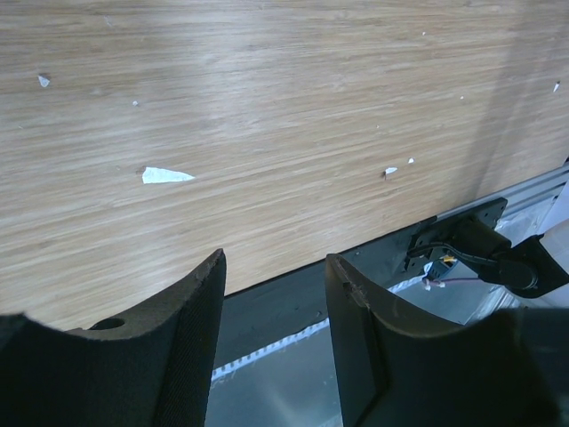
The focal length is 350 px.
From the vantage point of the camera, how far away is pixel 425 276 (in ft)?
1.81

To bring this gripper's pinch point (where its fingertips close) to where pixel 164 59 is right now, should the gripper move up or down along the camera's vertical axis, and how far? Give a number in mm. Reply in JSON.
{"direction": "up", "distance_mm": 109}

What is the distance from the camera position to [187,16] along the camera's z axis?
19.5 centimetres

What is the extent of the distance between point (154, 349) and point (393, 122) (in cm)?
31.3

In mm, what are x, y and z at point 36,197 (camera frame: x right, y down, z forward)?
(-148, -11, 206)

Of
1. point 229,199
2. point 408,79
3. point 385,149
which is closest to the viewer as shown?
point 229,199

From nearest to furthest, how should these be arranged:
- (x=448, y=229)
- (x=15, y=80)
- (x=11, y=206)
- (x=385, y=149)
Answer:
(x=15, y=80) < (x=11, y=206) < (x=385, y=149) < (x=448, y=229)

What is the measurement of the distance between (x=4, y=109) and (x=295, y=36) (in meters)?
0.17

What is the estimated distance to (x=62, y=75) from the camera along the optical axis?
0.18m

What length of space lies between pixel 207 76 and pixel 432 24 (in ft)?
0.65

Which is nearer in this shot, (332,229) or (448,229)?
(332,229)

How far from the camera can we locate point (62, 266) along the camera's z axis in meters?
0.24

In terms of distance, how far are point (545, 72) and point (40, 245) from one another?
0.54 metres

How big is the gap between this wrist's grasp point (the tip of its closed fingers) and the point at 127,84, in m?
0.14

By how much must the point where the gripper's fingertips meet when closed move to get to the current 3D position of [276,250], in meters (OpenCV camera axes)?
(-0.006, 0.016, 0.192)

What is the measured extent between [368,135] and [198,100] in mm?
163

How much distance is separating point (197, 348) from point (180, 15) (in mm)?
180

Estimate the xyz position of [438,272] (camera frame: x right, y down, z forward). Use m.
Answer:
(0.247, 0.092, 0.559)

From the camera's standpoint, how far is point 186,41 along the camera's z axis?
20.1 cm

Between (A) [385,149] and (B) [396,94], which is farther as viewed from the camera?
(A) [385,149]

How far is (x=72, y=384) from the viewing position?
1.74 inches

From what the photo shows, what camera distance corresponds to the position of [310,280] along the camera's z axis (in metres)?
0.40

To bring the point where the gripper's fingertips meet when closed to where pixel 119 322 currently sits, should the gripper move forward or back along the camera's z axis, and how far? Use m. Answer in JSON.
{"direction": "back", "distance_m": 0.073}

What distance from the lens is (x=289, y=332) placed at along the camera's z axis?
1.402 ft

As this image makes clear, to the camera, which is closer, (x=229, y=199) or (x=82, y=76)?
(x=82, y=76)

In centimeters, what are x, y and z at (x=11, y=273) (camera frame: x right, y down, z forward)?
(-17.8, 3.8, 22.3)

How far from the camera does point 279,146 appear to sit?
0.28 meters
